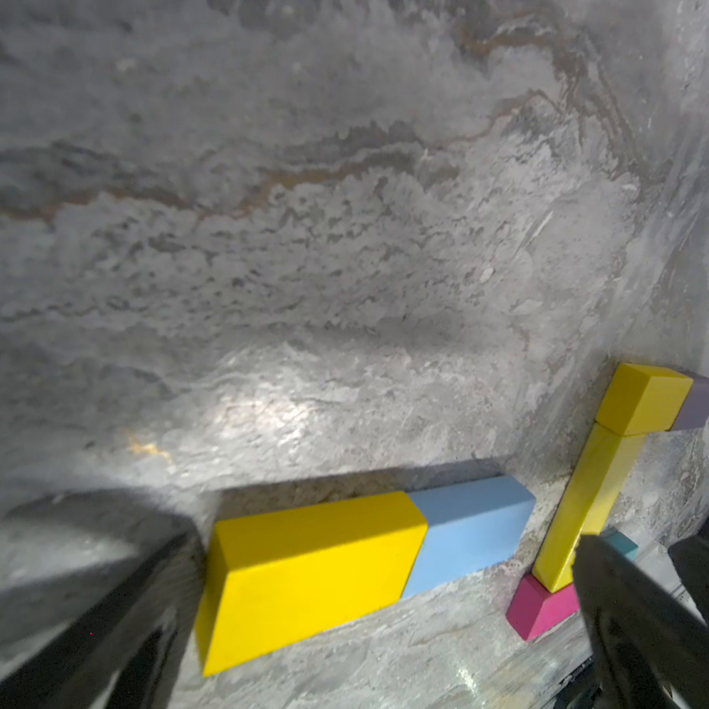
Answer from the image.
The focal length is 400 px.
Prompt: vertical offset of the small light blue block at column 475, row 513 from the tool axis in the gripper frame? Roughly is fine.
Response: 24 millimetres down

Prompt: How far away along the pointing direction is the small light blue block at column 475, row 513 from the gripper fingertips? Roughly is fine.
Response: 33 millimetres

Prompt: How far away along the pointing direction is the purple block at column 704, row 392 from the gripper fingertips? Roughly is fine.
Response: 134 millimetres

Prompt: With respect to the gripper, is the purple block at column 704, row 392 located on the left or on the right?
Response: right

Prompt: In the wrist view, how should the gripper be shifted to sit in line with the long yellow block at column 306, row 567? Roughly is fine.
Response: 20 millimetres to the left; 5 millimetres down

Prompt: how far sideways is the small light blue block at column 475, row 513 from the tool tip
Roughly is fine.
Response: 30 millimetres to the right

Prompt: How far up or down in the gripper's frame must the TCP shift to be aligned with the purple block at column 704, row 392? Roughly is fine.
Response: 46 millimetres down

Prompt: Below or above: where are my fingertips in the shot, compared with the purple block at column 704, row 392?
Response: below

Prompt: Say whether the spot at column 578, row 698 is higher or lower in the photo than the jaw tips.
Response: lower

